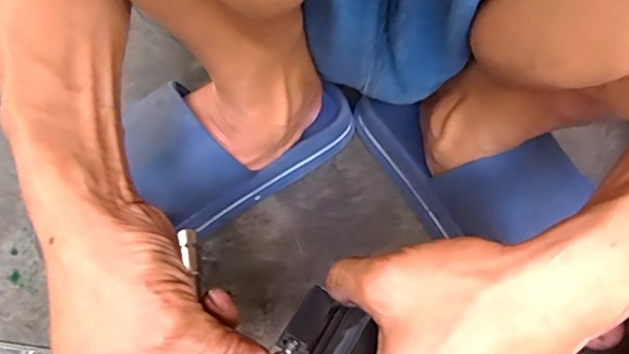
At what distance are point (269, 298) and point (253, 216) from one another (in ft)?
0.251

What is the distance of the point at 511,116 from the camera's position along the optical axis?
1.088 ft

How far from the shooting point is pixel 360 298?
0.802 feet

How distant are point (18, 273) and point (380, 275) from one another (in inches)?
12.28

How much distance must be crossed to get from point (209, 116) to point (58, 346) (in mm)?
224

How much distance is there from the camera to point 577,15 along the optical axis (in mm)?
180

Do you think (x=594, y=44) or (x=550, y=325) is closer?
(x=594, y=44)

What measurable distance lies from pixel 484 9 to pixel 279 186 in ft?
0.882

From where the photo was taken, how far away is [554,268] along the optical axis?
214 mm

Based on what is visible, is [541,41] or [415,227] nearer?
[541,41]

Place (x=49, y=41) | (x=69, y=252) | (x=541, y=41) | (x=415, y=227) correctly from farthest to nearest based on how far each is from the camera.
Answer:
(x=415, y=227) → (x=49, y=41) → (x=69, y=252) → (x=541, y=41)

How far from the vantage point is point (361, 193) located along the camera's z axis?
18.73 inches

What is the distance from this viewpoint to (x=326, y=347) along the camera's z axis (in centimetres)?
25.5

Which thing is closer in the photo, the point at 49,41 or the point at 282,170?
the point at 49,41

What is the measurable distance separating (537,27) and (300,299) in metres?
0.273

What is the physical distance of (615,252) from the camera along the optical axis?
0.694 feet

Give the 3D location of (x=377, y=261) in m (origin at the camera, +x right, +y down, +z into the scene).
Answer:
(0.028, 0.038, 0.238)

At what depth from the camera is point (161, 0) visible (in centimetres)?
26.7

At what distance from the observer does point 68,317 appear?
8.91 inches

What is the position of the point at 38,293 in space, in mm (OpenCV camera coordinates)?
(-206, 88, 406)

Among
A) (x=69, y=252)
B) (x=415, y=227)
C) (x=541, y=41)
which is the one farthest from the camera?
(x=415, y=227)

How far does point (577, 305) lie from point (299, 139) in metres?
0.298

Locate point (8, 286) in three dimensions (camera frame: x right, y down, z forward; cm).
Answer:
(-22.9, 8.3, 40.7)
